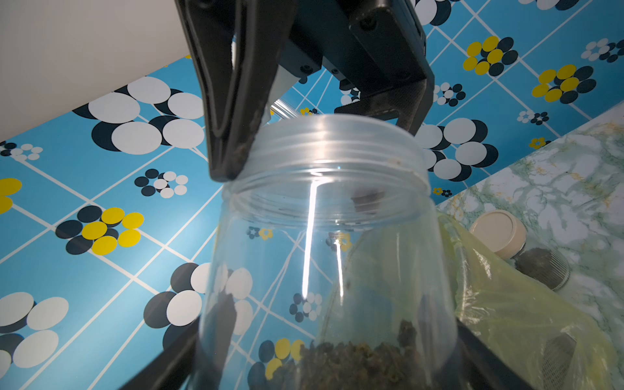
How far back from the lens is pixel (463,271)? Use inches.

About 7.6 in

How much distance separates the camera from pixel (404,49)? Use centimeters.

About 9.9 cm

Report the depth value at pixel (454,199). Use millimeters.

About 680 mm

